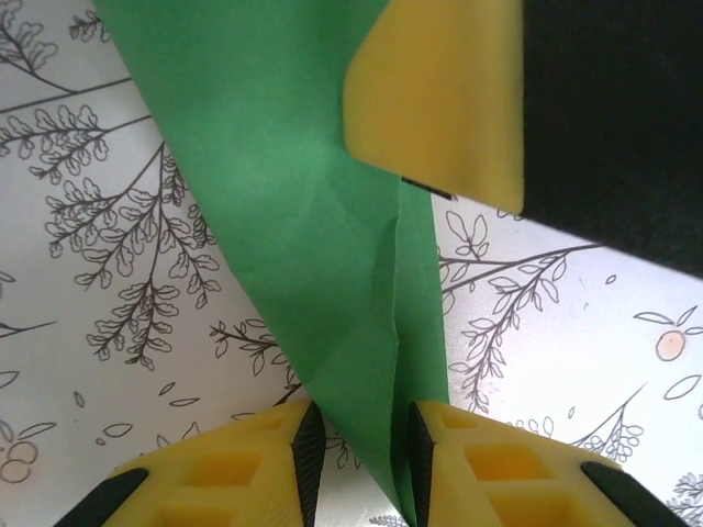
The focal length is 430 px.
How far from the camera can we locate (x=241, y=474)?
7.0cm

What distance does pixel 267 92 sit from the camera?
80 mm

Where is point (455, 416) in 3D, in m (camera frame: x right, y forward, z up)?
(0.019, 0.080, -0.029)

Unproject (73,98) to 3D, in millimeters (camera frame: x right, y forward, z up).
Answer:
(-53, 80, 31)

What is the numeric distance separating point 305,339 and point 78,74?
67 mm

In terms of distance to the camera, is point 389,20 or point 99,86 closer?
point 389,20

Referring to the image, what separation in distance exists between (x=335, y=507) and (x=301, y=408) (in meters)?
0.031

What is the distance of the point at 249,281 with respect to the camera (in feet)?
0.284

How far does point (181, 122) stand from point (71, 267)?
36mm

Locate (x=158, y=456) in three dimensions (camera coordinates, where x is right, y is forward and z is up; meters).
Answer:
(-0.031, 0.067, -0.030)

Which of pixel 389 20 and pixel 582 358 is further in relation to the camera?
pixel 582 358

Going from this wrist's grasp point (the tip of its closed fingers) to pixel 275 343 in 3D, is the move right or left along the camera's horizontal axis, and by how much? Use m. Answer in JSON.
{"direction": "left", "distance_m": 0.019}

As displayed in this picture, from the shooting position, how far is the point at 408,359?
9.3 cm

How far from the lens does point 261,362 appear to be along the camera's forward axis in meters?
0.091

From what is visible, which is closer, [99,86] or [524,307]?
[99,86]

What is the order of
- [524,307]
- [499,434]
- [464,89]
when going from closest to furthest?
[464,89], [499,434], [524,307]

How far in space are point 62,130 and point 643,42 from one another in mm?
91

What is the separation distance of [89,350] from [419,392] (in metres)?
0.069

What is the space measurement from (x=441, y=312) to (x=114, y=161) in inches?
2.90

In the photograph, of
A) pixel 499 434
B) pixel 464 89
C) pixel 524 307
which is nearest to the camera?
pixel 464 89

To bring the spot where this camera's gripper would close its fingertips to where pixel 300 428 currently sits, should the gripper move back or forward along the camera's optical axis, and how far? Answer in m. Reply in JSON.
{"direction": "back", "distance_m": 0.017}

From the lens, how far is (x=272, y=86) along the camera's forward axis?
0.080 metres

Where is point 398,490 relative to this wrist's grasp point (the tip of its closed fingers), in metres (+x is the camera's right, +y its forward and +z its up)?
(0.008, 0.001, -0.016)

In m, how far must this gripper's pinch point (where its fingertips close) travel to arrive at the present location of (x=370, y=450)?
0.007

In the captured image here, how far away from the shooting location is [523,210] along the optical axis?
0.140ft

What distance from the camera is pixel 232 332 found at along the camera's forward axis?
0.292 feet

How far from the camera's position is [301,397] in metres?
0.093
